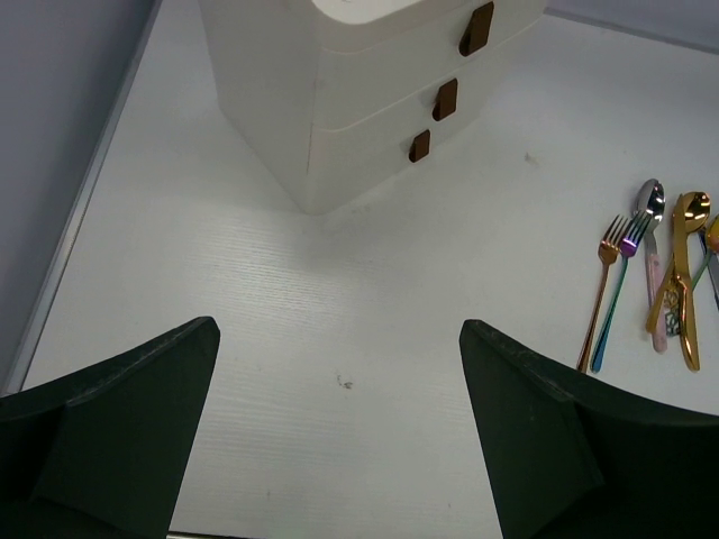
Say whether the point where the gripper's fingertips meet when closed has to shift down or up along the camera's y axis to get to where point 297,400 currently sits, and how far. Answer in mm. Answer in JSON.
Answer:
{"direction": "down", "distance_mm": 99}

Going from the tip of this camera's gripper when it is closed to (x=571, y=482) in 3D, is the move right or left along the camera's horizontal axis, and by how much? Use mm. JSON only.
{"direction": "right", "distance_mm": 43}

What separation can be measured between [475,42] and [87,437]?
1.167ft

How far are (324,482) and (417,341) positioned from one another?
15.9cm

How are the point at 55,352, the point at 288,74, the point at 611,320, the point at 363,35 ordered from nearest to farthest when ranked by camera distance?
the point at 363,35, the point at 288,74, the point at 55,352, the point at 611,320

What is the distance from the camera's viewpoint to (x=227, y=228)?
45.5 centimetres

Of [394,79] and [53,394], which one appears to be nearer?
[53,394]

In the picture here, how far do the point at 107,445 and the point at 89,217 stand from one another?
0.426 metres

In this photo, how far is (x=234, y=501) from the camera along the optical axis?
0.377 metres

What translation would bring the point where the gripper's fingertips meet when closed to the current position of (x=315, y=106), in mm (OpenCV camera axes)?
(-23, -137, 159)

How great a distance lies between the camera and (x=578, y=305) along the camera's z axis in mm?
485

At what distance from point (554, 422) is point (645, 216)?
0.547 m

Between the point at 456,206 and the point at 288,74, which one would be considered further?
the point at 456,206

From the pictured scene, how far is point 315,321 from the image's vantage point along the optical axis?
437 millimetres

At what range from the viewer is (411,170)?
1.673 feet

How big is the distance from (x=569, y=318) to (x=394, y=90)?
313 millimetres

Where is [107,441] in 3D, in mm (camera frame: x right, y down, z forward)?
(-48, 32, 85)

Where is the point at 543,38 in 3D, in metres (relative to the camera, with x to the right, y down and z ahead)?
(0.265, -0.336, 0.612)

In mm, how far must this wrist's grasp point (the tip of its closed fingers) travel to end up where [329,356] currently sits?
286

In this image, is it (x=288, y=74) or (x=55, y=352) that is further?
(x=55, y=352)

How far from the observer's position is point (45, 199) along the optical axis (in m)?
0.420

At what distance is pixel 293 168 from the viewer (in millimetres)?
417

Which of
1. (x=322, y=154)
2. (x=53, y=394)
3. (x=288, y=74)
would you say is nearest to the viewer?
(x=53, y=394)

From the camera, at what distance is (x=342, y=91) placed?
296mm

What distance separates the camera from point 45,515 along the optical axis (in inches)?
2.78

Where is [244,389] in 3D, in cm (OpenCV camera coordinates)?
(-10.3, 10.5, 40.8)

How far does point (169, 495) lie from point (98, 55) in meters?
0.511
